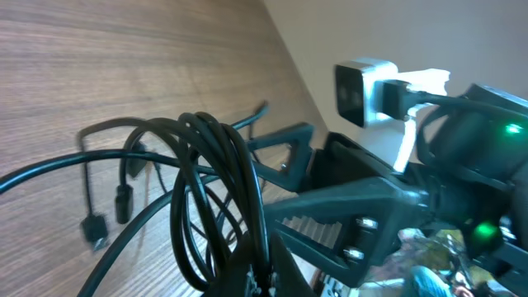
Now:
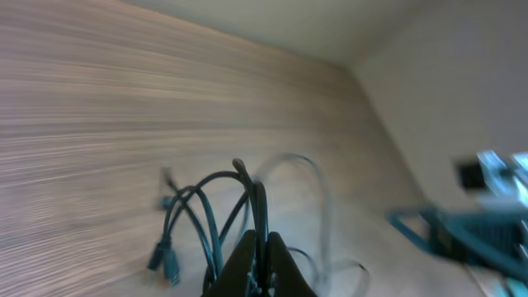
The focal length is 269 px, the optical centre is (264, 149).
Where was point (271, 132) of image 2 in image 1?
[87, 33]
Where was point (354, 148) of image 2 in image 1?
[235, 65]
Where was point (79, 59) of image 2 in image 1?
out of view
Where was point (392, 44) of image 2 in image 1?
out of view
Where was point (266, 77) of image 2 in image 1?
out of view
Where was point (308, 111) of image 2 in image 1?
[166, 13]
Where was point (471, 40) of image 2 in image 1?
out of view
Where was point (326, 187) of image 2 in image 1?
[186, 112]
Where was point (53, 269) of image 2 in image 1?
out of view
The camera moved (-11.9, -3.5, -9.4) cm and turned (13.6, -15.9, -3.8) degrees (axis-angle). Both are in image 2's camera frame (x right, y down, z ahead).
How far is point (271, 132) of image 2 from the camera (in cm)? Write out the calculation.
Same point in image 1: (87, 33)
Lens distortion: small
Without the rotation = (87, 33) rotated by (-13.6, 15.9, 3.8) degrees = (192, 105)
Parallax in x = 192 - 271 = -79 px
Pixels from centre = 192 - 264 = -72 px
Depth = (focal length * move right - pixels from centre * move ahead) / parallax = (269 * (-11.9) - (-72) * (-9.4)) / (-79) = (-3201.1 - 676.8) / (-79) = -3877.9 / (-79) = 49.1 cm
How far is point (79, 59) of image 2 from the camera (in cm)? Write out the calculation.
Same point in image 1: out of view, so can't triangulate
Depth: about 31.4 cm
